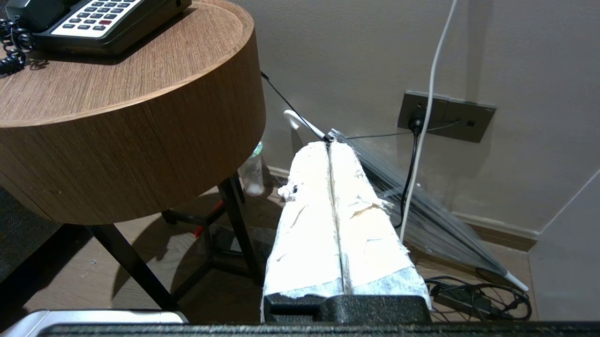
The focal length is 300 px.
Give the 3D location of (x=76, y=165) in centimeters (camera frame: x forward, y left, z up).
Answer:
(30.4, 22.6, 0.4)

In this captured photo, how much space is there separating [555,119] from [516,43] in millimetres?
176

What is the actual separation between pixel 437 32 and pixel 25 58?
615mm

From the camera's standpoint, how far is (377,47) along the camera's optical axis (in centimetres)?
57.9

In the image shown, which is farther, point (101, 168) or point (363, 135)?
point (363, 135)

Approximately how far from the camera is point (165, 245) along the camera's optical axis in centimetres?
87.0

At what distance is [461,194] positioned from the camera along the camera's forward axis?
76.1 cm

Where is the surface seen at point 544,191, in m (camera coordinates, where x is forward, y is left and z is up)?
(0.667, -0.553, -0.048)

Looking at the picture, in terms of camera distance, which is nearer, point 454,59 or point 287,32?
point 454,59

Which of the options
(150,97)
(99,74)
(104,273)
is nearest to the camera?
(150,97)

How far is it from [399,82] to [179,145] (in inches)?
18.13

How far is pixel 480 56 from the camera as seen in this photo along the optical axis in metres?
0.52

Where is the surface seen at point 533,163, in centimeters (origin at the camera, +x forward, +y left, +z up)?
(62.7, -49.6, 1.4)

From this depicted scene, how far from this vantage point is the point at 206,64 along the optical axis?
1.144 feet

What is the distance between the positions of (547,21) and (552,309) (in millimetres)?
604

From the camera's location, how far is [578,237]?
61.5cm

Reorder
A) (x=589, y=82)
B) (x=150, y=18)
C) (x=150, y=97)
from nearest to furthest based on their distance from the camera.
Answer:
(x=150, y=97) → (x=150, y=18) → (x=589, y=82)

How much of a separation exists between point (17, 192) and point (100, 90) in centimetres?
15.5

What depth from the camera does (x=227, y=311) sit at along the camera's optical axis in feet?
2.40

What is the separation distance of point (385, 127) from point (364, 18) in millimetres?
245

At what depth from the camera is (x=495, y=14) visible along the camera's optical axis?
0.47 m

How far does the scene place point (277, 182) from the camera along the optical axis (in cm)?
101.0

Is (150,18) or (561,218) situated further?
(561,218)
